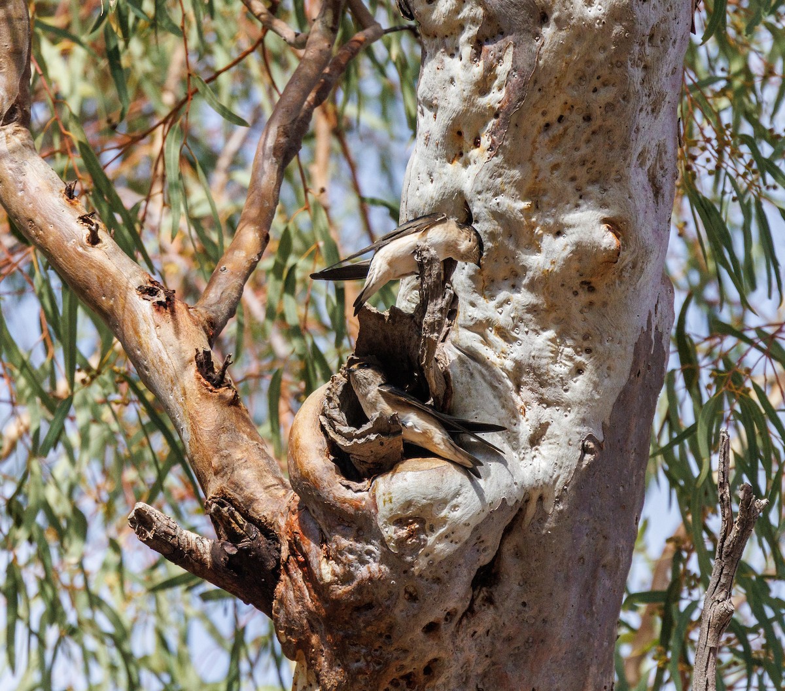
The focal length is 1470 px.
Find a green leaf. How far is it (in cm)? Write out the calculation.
Pixel: (174, 174)
Opposite edges: (174, 124), (174, 237)
Span in the image = 237 - 124 = 113 px
True span ~ 11.2 cm
Depth = focal length * true span / span in the image = 1470 * 11.2 / 113 = 145.7 cm
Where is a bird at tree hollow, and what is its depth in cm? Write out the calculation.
Pixel: (403, 252)
Opposite edges: (314, 278), (475, 229)
Span in the image = sqrt((475 - 314)**2 + (278 - 229)**2) = 168 px
True span ~ 11.8 cm
Depth = focal length * true span / span in the image = 1470 * 11.8 / 168 = 103.2 cm
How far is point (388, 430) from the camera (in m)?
0.965
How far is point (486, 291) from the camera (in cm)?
106.0
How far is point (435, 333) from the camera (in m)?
0.981
